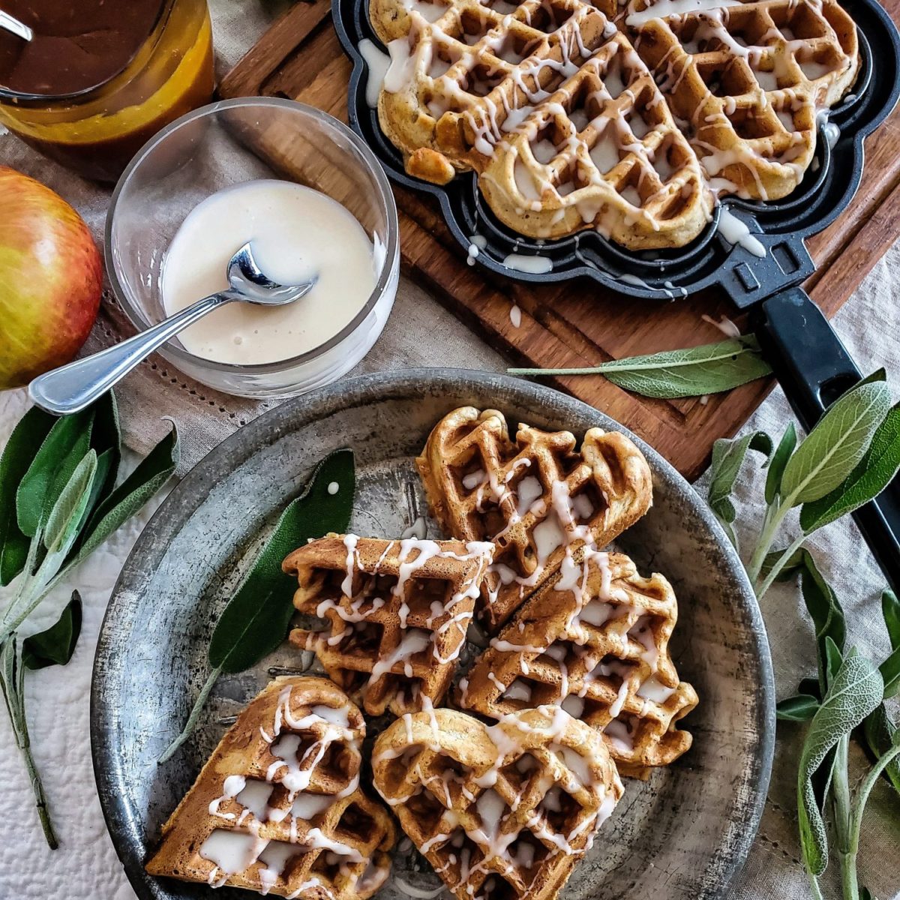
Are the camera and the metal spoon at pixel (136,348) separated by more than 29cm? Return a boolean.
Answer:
True
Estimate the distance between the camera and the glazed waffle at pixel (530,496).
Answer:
50.7cm
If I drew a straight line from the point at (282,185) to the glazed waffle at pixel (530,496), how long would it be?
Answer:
16.0cm
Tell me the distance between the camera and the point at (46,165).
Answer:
58.5cm
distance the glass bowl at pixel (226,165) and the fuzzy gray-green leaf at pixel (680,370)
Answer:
19.5cm
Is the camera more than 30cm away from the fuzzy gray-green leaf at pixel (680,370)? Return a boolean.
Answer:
True
